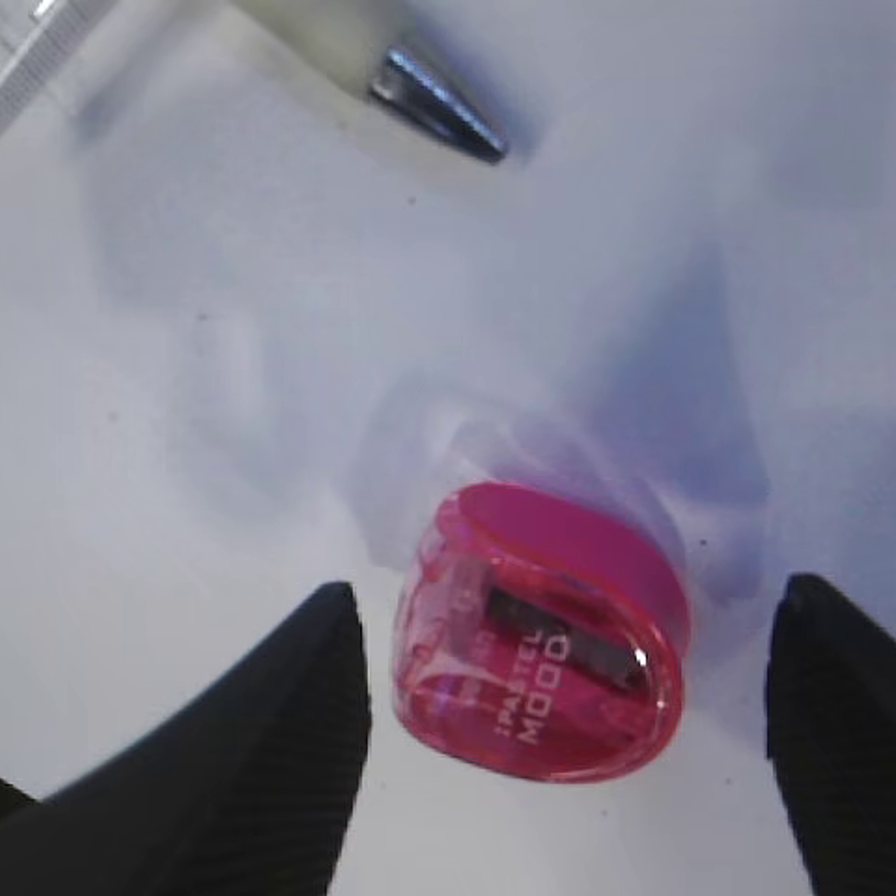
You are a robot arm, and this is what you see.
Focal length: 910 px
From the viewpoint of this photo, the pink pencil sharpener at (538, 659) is 12.0 centimeters away.
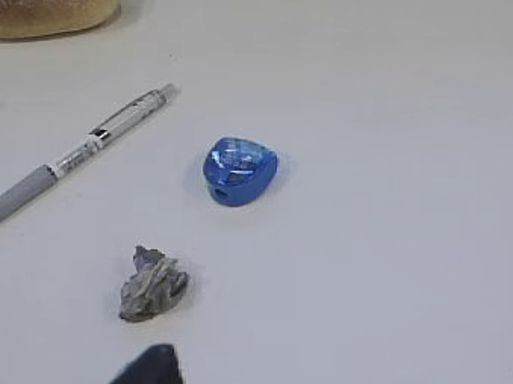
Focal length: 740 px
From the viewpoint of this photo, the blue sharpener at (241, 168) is 41.4 centimeters away.
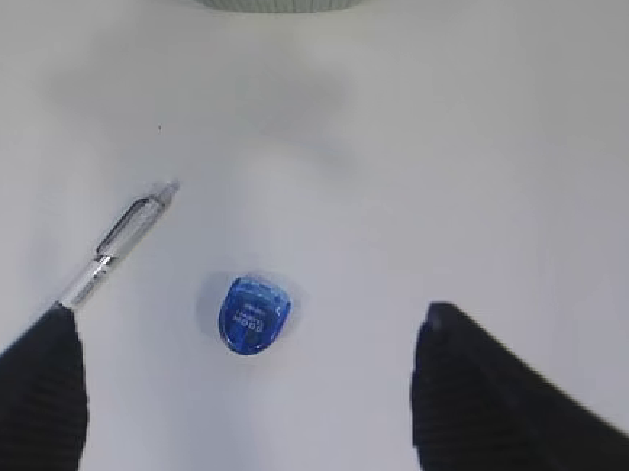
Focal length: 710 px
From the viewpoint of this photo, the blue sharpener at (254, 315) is 40.0 centimeters away.
